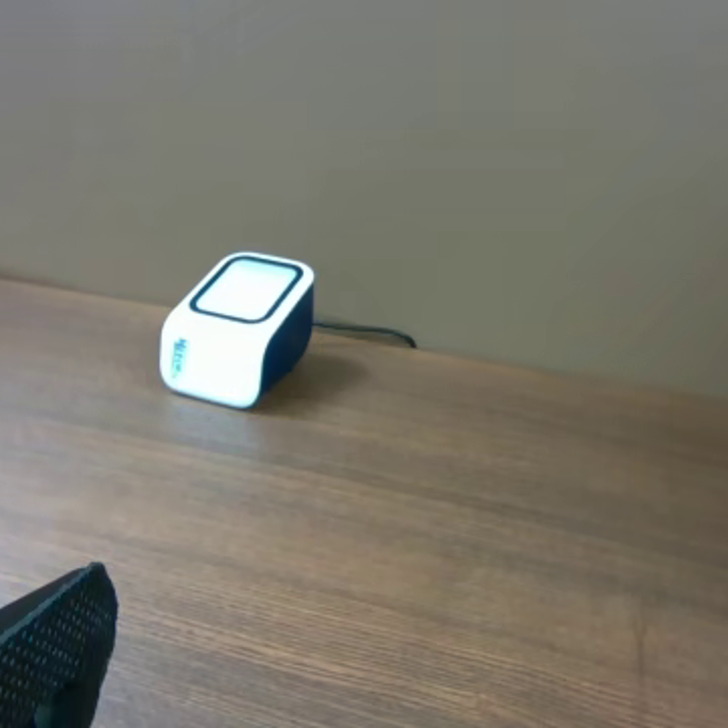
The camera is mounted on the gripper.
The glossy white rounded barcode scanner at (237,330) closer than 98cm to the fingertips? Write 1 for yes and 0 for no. 1
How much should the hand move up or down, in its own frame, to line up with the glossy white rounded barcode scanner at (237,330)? down by 11.4cm
